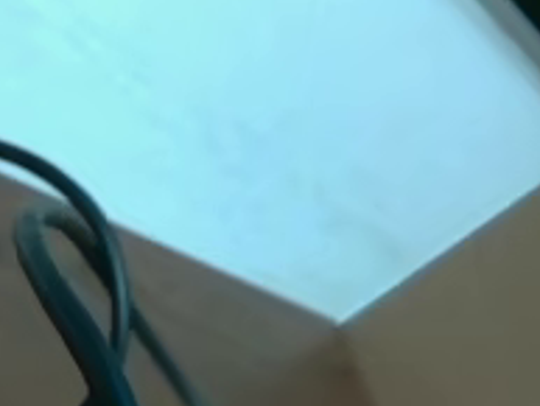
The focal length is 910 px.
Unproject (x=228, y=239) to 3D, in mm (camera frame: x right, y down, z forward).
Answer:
(-45, 38, 927)

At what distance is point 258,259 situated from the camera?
978 millimetres

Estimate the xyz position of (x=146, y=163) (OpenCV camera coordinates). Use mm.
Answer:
(-110, -34, 801)

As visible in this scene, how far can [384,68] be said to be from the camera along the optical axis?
2.691ft

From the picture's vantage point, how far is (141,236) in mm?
874

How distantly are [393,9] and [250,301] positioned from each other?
1.174ft

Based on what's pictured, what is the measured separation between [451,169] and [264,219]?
8.02 inches

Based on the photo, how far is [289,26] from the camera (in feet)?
2.435

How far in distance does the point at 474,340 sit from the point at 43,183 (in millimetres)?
515

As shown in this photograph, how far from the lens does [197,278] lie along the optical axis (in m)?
0.913

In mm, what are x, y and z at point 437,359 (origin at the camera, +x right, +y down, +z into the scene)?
(185, 177, 1044)

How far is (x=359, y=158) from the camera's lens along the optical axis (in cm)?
90.5

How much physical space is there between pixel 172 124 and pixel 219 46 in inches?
3.35

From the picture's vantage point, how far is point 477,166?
980 mm

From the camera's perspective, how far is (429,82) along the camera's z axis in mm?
855

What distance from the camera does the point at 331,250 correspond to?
1.010 metres

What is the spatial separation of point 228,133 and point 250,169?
0.196 ft
